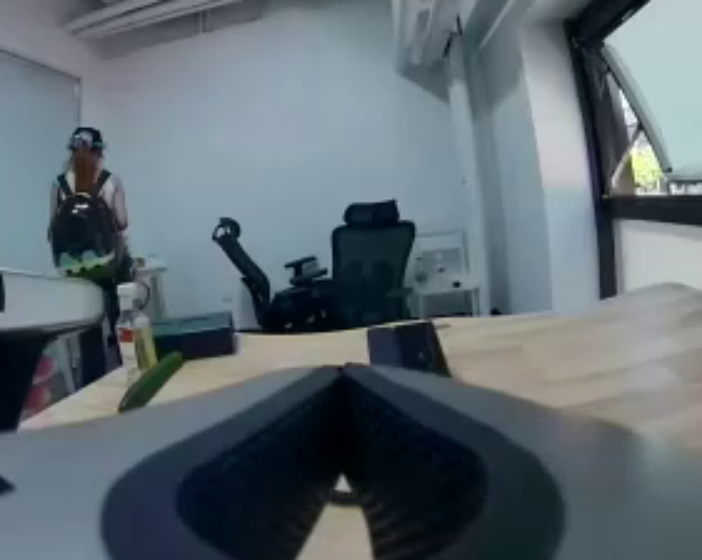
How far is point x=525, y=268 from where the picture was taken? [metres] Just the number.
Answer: 1.96
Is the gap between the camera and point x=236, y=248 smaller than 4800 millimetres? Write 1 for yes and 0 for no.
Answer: 1
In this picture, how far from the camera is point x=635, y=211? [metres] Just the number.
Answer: 1.29
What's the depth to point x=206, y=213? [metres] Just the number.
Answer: 2.80
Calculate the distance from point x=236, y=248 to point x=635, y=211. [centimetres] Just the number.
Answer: 210
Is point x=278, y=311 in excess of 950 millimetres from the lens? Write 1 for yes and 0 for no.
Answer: 1
